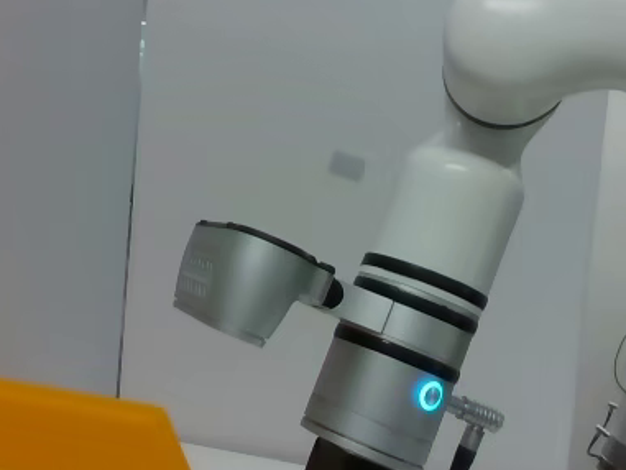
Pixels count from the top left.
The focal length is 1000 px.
Pixel (424, 439) sits 469 millimeters from the camera.
The distance between the lens and pixel (393, 129) is 860 millimeters.
The distance between the lens and pixel (616, 204) is 2584 millimeters.
Pixel (322, 87) sits 873 millimeters from the camera.
